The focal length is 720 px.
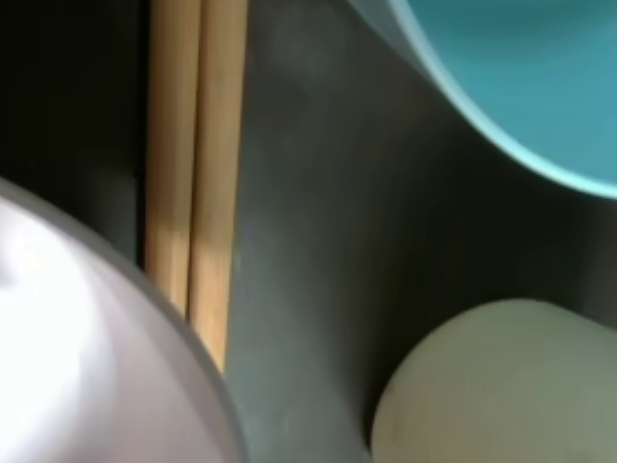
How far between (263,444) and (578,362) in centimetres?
6.4

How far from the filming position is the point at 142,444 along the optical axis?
0.119 meters

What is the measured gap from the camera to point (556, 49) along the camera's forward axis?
0.132 meters

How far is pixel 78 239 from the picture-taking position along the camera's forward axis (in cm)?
7.3

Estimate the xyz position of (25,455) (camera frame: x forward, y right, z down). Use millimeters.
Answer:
(127, -53, 42)

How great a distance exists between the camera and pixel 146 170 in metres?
0.120

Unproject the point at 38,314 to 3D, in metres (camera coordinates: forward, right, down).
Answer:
(0.118, -0.047, 0.014)

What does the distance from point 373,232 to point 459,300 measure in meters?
0.029

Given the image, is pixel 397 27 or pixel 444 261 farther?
pixel 444 261

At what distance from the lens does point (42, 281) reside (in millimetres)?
116

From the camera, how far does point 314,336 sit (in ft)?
0.483

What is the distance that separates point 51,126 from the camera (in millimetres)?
110

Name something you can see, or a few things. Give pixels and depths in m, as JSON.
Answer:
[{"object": "chopsticks", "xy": [199, 100], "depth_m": 0.119}]

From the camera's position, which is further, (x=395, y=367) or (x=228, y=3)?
(x=395, y=367)

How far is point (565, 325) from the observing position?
15.2cm

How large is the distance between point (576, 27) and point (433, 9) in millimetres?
28

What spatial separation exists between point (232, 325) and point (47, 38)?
2.47 inches

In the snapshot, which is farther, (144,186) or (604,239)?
(604,239)
